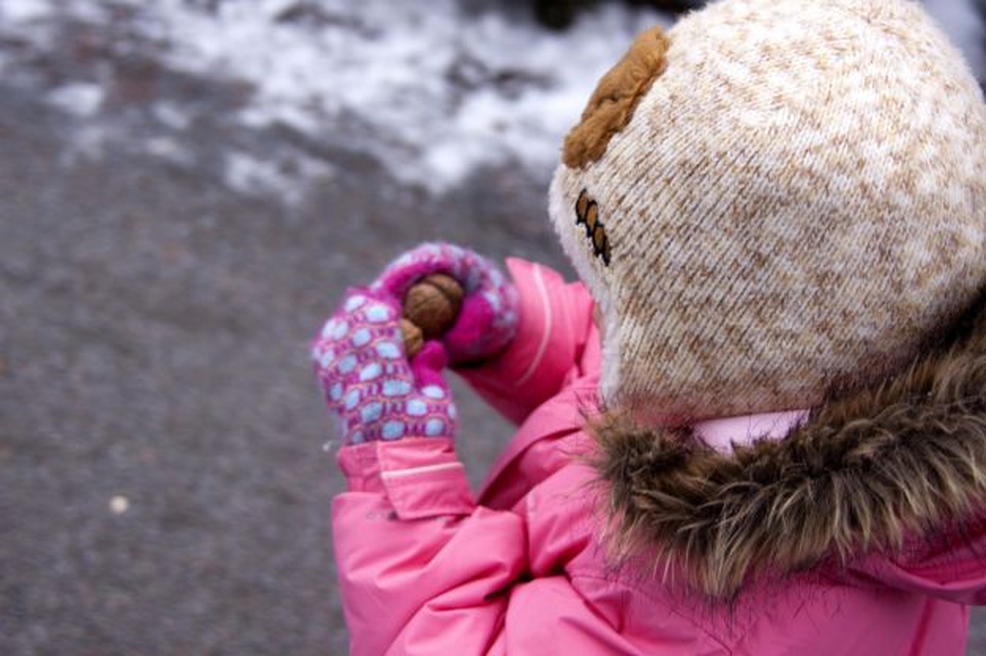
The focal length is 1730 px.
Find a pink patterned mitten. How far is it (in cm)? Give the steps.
Position in the image: (380, 374)
Endpoints: (336, 311), (423, 436)
Size in pixels = sqrt((423 - 336)^2 + (436 - 311)^2) = 152 px
True size: about 8.4 cm
Depth = focal length * true size / size in pixels = 1730 * 8.4 / 152 = 95.6 cm
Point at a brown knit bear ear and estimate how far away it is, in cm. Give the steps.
Position in the image: (617, 98)
Endpoints: (568, 166), (663, 30)
Size in pixels = sqrt((663 - 568)^2 + (166 - 30)^2) = 166 px
True size: about 8.1 cm
Depth = focal length * true size / size in pixels = 1730 * 8.1 / 166 = 84.4 cm
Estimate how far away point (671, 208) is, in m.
0.811
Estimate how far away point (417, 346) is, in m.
0.978
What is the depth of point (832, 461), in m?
0.814
